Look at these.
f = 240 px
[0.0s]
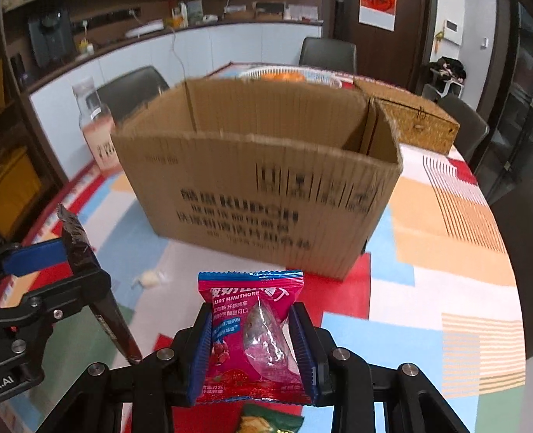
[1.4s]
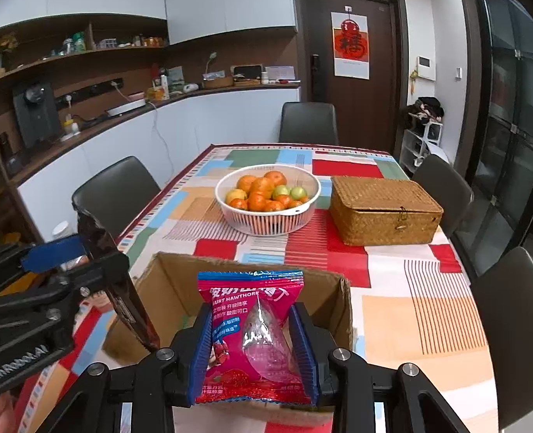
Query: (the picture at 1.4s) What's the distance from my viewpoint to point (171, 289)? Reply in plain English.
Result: Close to 0.317 metres.
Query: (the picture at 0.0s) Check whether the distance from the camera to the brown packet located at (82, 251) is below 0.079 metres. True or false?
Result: false
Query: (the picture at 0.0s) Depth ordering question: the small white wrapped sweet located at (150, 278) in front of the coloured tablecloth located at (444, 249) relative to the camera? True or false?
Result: true
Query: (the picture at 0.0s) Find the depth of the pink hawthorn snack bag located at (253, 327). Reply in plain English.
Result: Looks like 0.100 metres.
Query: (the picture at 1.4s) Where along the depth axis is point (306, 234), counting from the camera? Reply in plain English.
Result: It's 0.545 metres away.
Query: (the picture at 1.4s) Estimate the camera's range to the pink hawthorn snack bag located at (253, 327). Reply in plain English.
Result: Estimated at 0.104 metres.
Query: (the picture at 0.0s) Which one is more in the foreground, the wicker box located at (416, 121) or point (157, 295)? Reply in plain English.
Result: Looks like point (157, 295).
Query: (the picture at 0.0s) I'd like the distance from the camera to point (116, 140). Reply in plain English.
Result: Estimated at 0.174 metres.
